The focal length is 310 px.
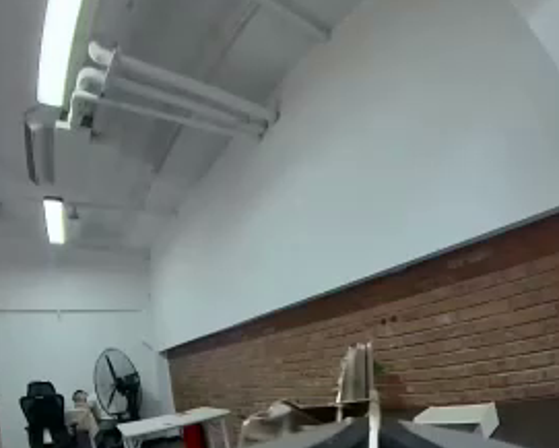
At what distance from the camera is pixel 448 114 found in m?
1.152

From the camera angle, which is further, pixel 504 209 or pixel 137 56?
pixel 137 56

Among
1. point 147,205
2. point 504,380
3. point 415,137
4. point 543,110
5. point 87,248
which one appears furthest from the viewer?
point 87,248

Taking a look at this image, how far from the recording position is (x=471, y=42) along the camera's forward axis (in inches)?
43.07

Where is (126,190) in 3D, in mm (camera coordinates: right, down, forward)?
(-1798, -404, 3746)

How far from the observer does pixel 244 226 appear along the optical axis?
8.377 ft

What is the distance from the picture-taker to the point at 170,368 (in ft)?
15.545

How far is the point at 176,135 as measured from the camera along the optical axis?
2935 millimetres

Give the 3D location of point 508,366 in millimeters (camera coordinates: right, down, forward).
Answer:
(859, 548, 900)

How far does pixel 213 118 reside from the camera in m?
2.324

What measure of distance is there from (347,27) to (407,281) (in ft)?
5.257

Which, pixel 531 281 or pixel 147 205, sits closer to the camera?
pixel 531 281

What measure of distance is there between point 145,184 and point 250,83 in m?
1.874

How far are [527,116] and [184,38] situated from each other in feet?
7.047

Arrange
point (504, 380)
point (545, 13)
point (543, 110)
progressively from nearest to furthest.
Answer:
point (545, 13), point (543, 110), point (504, 380)

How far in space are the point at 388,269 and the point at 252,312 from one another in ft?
4.209

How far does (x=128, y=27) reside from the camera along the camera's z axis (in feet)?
6.433

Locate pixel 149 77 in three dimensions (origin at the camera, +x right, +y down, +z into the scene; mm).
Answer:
(-827, -896, 1919)

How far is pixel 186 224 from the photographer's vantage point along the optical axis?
3844mm

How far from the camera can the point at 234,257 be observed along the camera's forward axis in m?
2.664

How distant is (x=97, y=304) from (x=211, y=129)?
3.920m

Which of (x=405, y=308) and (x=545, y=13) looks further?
(x=405, y=308)

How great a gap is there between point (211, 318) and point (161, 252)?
2.177 m
